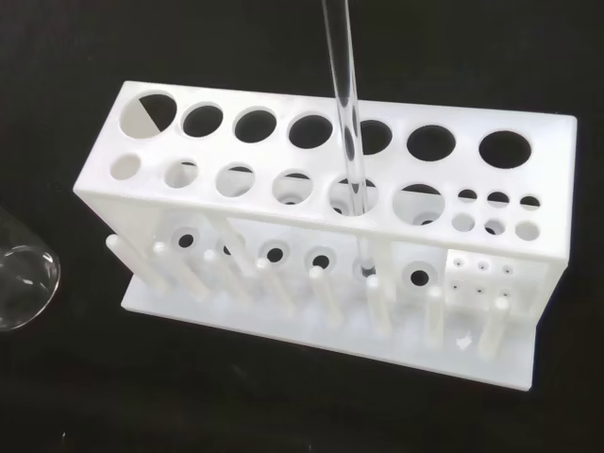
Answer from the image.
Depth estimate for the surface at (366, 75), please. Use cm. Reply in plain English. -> In camera coordinates, the surface at (366, 75) has a depth of 40.5 cm.
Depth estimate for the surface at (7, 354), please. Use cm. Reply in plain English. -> In camera coordinates, the surface at (7, 354) has a depth of 34.8 cm.
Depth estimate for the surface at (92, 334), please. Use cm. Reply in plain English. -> In camera coordinates, the surface at (92, 334) has a depth of 34.4 cm.
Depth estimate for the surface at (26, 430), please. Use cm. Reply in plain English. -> In camera coordinates, the surface at (26, 430) has a depth of 32.2 cm.
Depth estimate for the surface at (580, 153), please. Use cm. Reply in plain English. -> In camera coordinates, the surface at (580, 153) has a depth of 34.6 cm.
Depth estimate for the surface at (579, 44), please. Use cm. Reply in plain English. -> In camera coordinates, the surface at (579, 44) has a depth of 38.5 cm.
